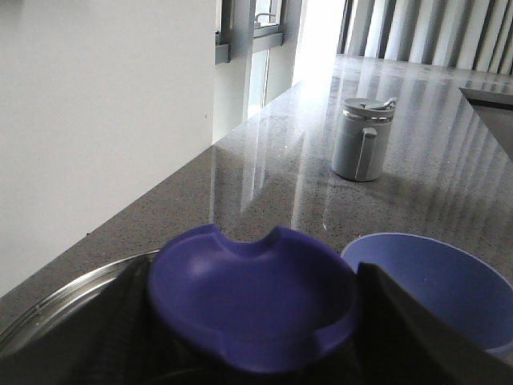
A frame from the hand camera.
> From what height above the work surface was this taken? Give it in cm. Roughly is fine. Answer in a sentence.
The camera is at 27 cm.
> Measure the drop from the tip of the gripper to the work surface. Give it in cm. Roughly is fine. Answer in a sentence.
I'd estimate 19 cm.
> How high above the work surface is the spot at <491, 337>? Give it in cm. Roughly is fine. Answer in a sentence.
It's 4 cm up.
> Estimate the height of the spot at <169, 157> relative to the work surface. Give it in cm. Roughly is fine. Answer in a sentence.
Its height is 3 cm.
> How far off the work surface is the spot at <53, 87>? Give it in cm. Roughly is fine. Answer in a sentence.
It's 17 cm up.
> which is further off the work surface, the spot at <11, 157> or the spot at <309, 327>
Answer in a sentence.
It's the spot at <309, 327>.
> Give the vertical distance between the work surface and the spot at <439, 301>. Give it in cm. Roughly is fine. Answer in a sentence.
Its height is 2 cm.
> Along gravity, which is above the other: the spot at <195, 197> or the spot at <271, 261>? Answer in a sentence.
It's the spot at <271, 261>.
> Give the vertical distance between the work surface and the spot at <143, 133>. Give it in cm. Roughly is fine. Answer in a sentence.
It's 9 cm up.
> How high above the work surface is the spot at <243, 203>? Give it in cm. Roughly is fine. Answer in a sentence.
It's 0 cm up.
